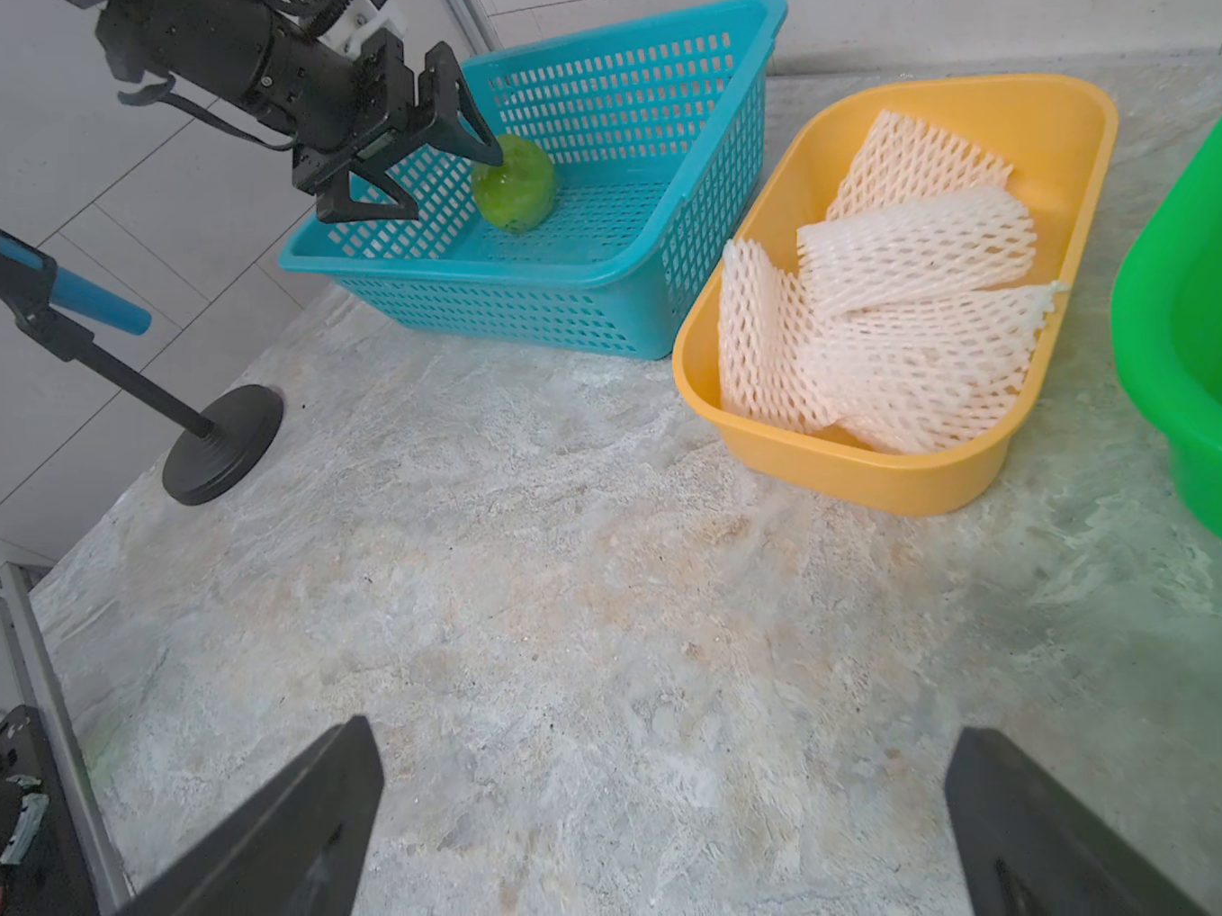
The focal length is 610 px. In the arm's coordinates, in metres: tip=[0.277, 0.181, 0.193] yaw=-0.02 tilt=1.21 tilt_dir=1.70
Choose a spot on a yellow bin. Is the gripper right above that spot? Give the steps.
Yellow bin: pixel (1037, 119)
Going straight down, the gripper lands at: (838, 887)
Gap right in the picture ≈ 0.176 m
Gap up in the picture ≈ 0.311 m
Picture right, in the arm's axes = (cos(yaw), sin(yaw)) = (cos(-0.02), sin(-0.02)) = (1.000, -0.020)
Picture up, in the arm's axes = (-sin(yaw), cos(yaw)) = (0.020, 1.000)
Move = gap right * picture right + gap up * picture up = 0.176 * (1.000, -0.020) + 0.311 * (0.020, 1.000) = (0.182, 0.307) m
Target = tip + move = (0.277, 0.181) + (0.182, 0.307) = (0.459, 0.488) m
Length of the move = sqrt(0.182^2 + 0.307^2) = 0.357 m
Lined up (within 0.02 m)? 0.357 >= 0.02, so no
